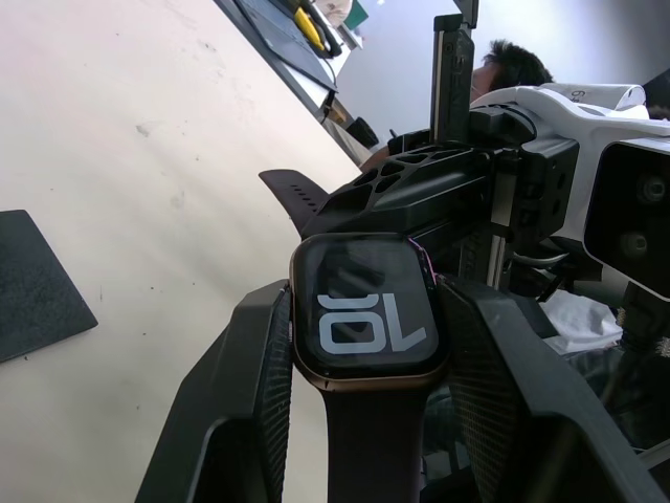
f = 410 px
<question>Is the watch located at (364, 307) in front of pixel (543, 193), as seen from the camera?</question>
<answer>yes</answer>
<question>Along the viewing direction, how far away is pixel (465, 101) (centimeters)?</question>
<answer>~14.9 centimeters</answer>
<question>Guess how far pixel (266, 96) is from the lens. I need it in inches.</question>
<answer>~18.1 inches</answer>
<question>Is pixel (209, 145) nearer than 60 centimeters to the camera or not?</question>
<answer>yes</answer>
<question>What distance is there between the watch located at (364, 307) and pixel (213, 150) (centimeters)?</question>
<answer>~26.3 centimeters</answer>
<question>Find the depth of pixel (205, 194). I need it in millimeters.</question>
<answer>~280 millimeters</answer>
